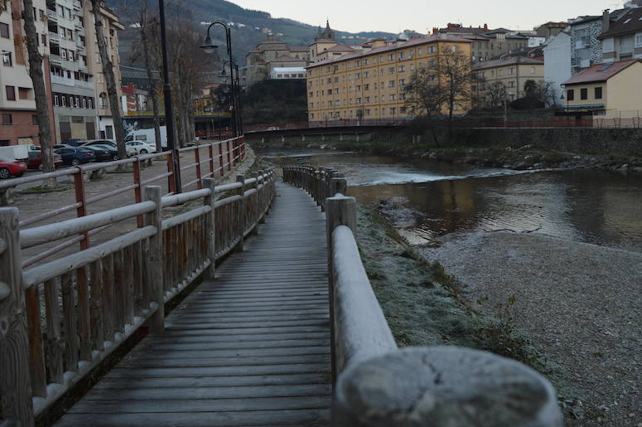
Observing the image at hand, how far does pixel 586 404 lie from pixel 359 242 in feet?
26.1

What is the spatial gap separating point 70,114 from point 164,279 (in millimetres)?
59645

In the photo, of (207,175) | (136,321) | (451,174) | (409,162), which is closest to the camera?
(136,321)

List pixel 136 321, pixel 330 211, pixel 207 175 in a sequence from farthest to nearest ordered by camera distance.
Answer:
pixel 207 175 > pixel 136 321 > pixel 330 211

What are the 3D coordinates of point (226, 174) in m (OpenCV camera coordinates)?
(-3.40, -1.40, 21.62)

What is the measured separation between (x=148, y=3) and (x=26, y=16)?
1956 centimetres

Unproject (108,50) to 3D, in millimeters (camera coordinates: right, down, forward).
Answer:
(-25613, -19709, 72176)

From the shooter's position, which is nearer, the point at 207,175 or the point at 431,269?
the point at 431,269

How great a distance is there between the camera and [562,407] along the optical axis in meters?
7.85

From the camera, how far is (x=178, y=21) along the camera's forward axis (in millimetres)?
44768

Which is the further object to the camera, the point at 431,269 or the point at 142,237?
the point at 431,269

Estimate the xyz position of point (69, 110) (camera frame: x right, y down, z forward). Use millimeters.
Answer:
(-24964, -10215, 59476)

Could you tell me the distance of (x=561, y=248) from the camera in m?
19.8

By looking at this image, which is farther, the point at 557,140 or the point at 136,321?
the point at 557,140

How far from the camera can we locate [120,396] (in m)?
4.19

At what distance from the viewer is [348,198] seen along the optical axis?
12.3 feet

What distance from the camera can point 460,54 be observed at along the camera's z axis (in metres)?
66.5

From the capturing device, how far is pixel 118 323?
4.68m

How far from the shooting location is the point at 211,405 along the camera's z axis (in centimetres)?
400

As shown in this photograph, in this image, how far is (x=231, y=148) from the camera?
23.5 metres

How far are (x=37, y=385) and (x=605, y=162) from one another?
43049mm

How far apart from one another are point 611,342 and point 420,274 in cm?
408

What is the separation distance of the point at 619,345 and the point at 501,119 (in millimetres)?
51293
